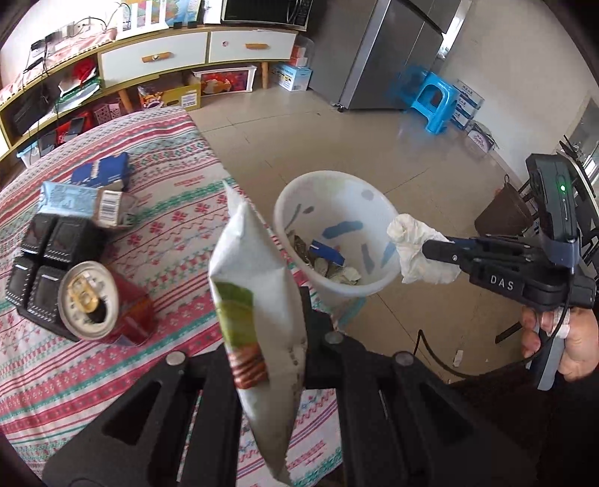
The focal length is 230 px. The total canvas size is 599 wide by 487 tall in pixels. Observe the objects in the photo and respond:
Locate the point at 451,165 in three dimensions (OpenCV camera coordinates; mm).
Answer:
(1074, -466, 1203)

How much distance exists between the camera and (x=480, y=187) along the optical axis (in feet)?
3.974

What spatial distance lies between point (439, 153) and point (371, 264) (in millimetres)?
1395

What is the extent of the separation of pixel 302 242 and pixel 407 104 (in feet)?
5.546

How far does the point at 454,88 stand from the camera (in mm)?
1163

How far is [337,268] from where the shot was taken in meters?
0.398

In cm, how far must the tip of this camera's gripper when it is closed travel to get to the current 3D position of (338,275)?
26.8

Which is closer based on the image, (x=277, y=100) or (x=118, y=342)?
(x=118, y=342)

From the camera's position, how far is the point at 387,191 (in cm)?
84.1

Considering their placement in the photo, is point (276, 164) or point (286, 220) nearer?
point (286, 220)

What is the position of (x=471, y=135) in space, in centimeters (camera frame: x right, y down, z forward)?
(216.8, -118.6, 190.2)

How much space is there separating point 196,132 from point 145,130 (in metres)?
0.088

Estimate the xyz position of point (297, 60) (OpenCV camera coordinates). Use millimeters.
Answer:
(48, -1009, 1053)

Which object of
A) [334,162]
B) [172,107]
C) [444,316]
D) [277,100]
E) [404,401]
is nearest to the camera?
[404,401]

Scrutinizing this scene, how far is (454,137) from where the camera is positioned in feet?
5.352

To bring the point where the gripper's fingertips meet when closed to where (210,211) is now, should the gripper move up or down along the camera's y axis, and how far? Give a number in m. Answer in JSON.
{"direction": "up", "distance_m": 0.062}

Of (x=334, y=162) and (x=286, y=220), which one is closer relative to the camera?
(x=286, y=220)

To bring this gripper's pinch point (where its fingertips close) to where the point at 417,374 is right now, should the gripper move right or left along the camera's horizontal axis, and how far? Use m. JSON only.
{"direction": "right", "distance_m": 0.041}

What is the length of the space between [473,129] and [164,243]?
3.120 metres

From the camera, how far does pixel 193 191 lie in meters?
0.251

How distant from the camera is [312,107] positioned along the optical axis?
3.630 feet

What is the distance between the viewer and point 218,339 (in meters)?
0.170

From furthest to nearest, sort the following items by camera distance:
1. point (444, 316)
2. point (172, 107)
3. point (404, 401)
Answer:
point (444, 316) → point (172, 107) → point (404, 401)

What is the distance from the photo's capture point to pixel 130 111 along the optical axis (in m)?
0.755

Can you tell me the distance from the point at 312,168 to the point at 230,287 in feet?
2.620

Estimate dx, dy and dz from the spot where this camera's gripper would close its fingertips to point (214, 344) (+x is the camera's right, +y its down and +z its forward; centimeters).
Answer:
(-6.2, 5.5, 3.7)

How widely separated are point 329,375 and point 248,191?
0.657m
